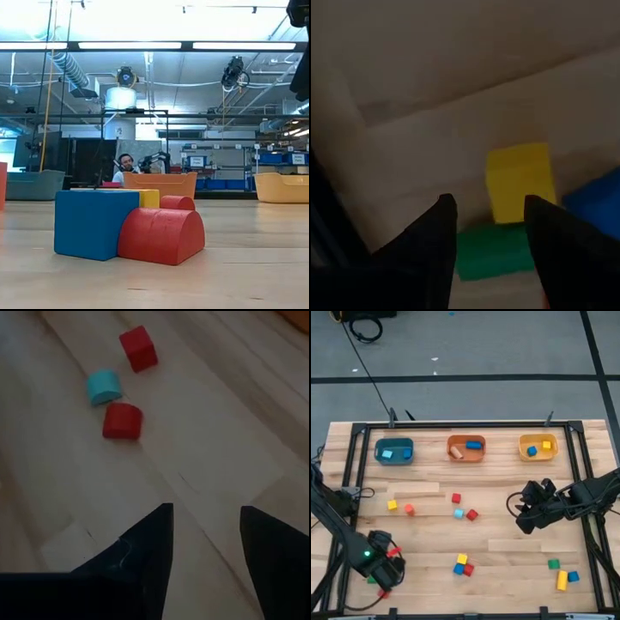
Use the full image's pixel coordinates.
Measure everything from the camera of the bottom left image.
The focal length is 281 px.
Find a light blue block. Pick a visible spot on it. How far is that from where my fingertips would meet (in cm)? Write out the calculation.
Where the fingertips would meet: pixel (210, 514), depth ~ 10.9 cm
Light blue block: pixel (104, 387), depth ~ 29.3 cm
Forward = object depth - fingertip depth = 29.3 - 10.9 = 18.4 cm
Right of the fingertips ~ -9.3 cm
Down from the fingertips ~ -10.1 cm
Straight-line distance = sqrt(forward**2 + right**2 + down**2) = sqrt(18.4**2 + (-9.3)**2 + (-10.1)**2) = 23.0 cm
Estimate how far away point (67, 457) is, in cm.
29.1
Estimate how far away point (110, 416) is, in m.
0.28
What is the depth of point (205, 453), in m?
0.28
